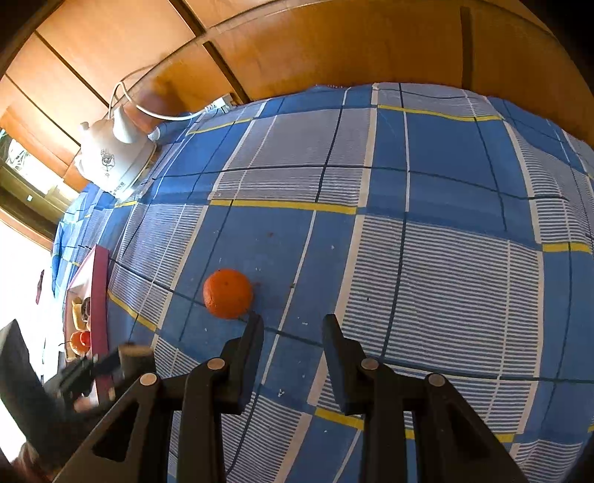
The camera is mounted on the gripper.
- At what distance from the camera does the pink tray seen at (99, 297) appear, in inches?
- ~9.9 in
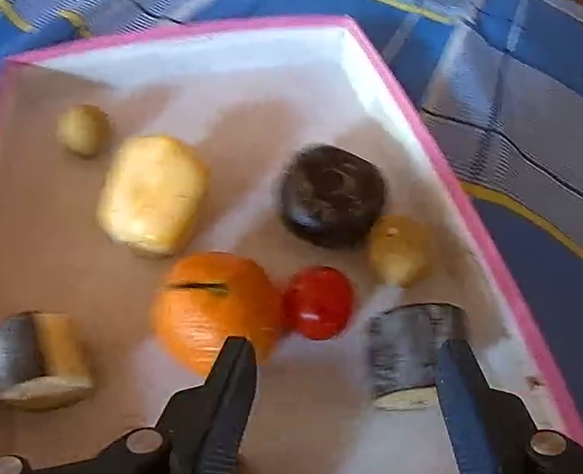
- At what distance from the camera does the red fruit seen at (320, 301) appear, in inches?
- ~6.2 in
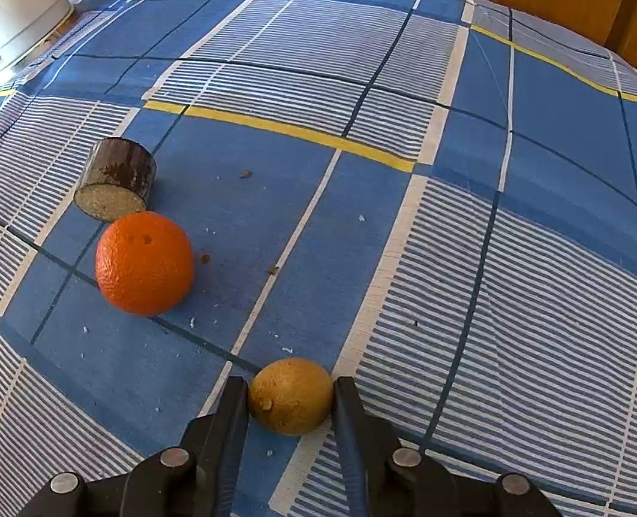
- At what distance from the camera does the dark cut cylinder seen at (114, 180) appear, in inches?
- ~5.4 in
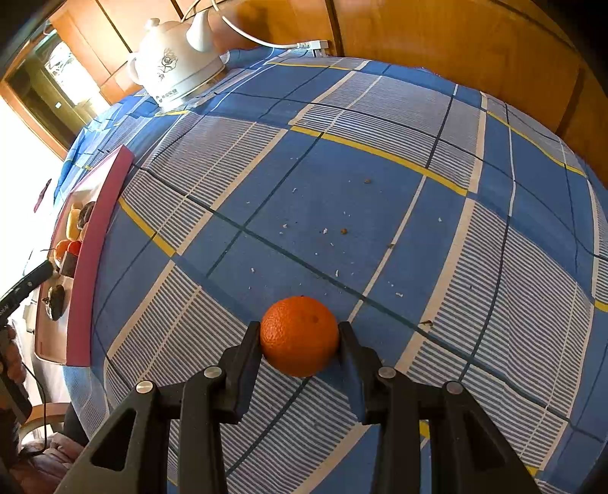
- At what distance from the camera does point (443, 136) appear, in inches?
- ~6.2 in
